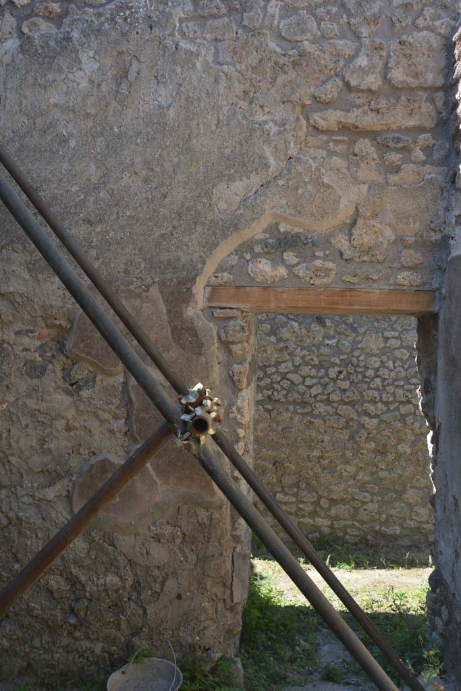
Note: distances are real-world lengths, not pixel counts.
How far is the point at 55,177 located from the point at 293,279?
1.31 meters

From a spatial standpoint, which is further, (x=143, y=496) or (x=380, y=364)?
(x=380, y=364)

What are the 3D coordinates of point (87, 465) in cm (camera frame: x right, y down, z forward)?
(-72, 60, 317)

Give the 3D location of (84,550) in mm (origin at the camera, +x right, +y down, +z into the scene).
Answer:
(-731, 1027, 3150)

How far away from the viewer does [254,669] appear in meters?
3.24

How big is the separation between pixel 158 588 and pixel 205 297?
4.82 ft

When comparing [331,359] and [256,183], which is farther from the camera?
[331,359]

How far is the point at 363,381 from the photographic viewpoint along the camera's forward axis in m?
6.05

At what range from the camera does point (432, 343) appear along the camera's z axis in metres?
3.27

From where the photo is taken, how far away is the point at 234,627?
3176 mm

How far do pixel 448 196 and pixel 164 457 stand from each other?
1.91 metres

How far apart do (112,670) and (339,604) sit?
1719 millimetres

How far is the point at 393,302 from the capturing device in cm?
311

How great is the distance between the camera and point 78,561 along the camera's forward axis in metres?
3.15

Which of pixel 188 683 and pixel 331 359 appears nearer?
pixel 188 683

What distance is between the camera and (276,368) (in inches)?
241

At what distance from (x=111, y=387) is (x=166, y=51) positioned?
1.72 m

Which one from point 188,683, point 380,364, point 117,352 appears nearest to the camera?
point 117,352

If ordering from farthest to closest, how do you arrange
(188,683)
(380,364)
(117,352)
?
1. (380,364)
2. (188,683)
3. (117,352)

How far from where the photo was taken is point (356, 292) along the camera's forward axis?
311cm

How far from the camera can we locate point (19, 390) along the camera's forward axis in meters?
3.21

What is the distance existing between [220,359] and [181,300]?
1.16 ft

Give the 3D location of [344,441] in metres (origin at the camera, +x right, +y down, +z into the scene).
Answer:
(1.10, 0.93, 6.05)
